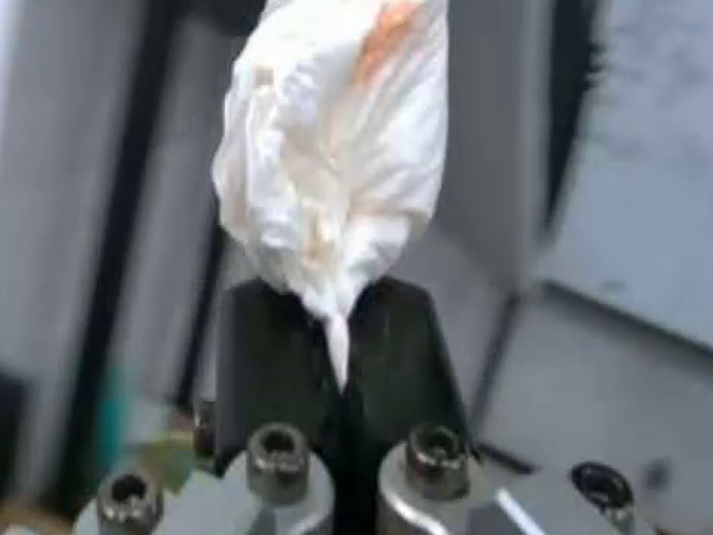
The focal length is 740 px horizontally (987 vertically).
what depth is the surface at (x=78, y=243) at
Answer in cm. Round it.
96 centimeters
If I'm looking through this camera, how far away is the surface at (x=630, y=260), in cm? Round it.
270 centimeters
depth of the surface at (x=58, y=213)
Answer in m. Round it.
0.89 meters
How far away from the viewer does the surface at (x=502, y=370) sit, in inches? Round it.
117 inches
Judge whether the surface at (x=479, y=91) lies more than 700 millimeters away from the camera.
Yes
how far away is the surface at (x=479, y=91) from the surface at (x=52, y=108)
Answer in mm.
995 millimeters
